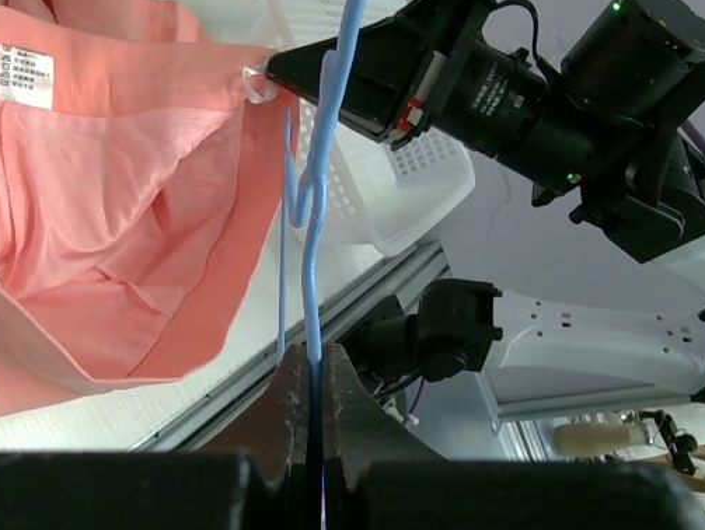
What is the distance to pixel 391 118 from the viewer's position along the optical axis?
32.2 centimetres

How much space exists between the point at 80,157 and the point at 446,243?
0.639 meters

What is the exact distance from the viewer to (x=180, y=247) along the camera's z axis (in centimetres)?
36.3

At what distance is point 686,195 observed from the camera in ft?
1.134

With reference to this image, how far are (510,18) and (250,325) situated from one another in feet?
1.744

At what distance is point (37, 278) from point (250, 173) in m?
0.150

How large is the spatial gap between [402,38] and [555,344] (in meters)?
0.309

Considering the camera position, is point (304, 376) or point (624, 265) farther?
point (624, 265)

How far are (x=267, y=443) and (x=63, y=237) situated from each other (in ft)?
0.868

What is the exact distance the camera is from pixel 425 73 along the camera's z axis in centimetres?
31.8

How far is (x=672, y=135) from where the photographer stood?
12.68 inches

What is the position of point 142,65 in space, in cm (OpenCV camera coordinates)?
(-12.6, -12.0, 32.6)

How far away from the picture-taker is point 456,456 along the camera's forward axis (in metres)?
0.722

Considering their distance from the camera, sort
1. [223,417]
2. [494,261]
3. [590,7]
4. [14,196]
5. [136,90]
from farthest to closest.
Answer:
[494,261], [590,7], [223,417], [136,90], [14,196]

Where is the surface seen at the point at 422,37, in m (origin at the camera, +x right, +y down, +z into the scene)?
(0.040, -0.132, 0.325)

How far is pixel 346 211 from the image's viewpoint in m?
0.494

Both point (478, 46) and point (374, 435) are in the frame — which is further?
point (478, 46)

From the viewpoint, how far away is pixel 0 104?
0.276m

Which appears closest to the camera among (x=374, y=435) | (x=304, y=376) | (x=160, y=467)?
(x=160, y=467)

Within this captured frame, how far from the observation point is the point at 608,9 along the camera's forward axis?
0.983 ft

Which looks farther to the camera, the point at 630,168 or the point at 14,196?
the point at 630,168

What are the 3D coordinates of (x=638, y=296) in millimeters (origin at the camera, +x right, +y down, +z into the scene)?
(392, 44, 768)

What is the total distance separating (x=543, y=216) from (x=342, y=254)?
325mm
